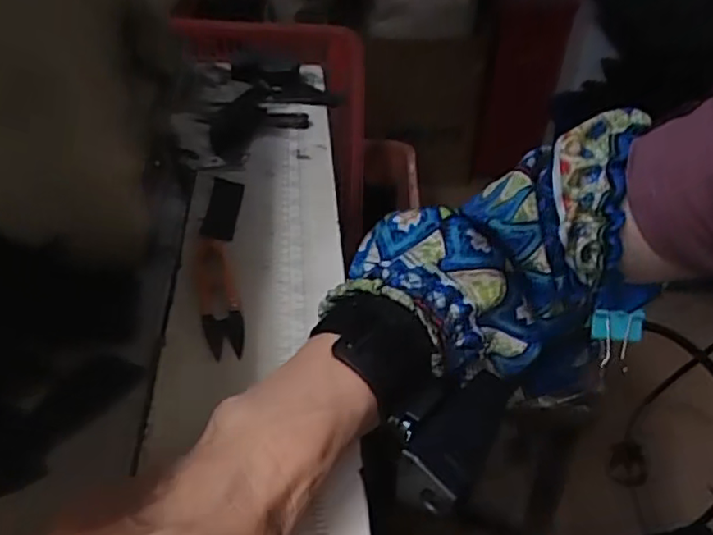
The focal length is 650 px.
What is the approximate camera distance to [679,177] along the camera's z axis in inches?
11.27

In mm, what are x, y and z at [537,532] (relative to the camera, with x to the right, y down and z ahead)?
(211, 309, 765)

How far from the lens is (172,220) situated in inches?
18.13

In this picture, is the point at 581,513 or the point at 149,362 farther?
the point at 581,513

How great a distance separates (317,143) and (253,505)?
379 millimetres

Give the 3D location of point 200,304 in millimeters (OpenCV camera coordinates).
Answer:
(-96, 22, 395)

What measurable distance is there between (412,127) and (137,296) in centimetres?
130.1

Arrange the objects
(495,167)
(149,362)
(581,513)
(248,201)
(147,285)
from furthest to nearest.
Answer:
(495,167) → (581,513) → (248,201) → (147,285) → (149,362)

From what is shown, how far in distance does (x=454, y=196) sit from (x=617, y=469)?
141.3 cm

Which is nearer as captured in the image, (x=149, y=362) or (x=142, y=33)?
(x=149, y=362)

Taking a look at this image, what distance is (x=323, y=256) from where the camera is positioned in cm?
44.2

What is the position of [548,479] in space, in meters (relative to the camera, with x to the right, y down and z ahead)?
(0.228, 0.253, 0.779)

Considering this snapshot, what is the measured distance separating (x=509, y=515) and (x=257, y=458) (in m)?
0.61

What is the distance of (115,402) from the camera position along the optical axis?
1.115 ft

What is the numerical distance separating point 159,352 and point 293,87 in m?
0.36

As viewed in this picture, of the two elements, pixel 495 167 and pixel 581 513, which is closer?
pixel 581 513

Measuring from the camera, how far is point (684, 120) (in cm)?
29.4

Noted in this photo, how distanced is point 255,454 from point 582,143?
8.42 inches

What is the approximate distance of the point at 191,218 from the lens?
465 millimetres

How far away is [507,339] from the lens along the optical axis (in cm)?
32.3

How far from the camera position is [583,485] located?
0.77 m

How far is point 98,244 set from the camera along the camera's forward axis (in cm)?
39.7

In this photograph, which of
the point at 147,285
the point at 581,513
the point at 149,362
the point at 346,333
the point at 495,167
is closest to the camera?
the point at 346,333
